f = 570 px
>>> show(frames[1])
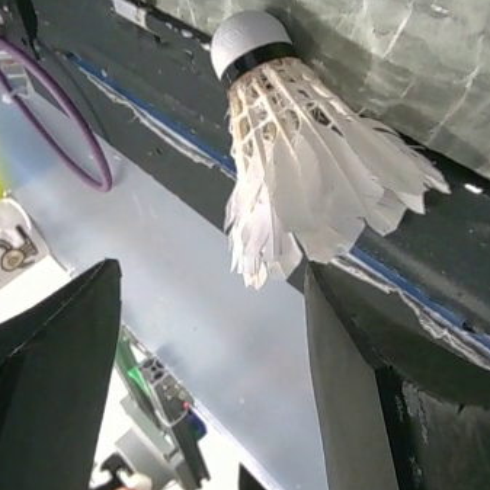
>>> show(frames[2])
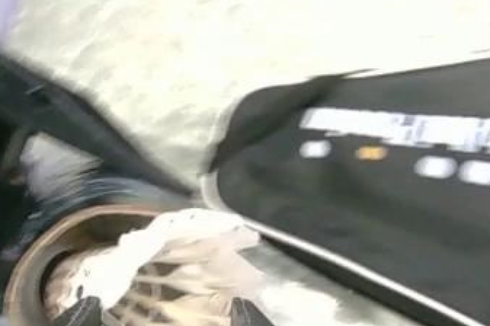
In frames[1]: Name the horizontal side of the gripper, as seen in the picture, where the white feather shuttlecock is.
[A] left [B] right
B

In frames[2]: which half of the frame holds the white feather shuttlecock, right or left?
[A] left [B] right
A

